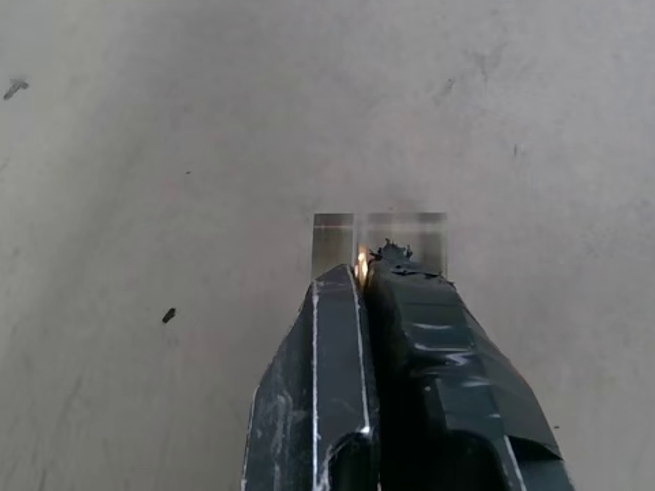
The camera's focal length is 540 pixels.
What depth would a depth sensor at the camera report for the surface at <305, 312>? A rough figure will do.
~0.08 metres.
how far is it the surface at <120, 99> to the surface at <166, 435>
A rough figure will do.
~0.09 metres.
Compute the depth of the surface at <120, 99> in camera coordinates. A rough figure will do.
~0.15 metres.
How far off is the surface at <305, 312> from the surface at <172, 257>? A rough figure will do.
~0.06 metres.
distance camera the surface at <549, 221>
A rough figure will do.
~0.12 metres.
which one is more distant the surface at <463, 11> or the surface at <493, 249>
The surface at <463, 11>.
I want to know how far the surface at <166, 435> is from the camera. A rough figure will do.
~0.11 metres.
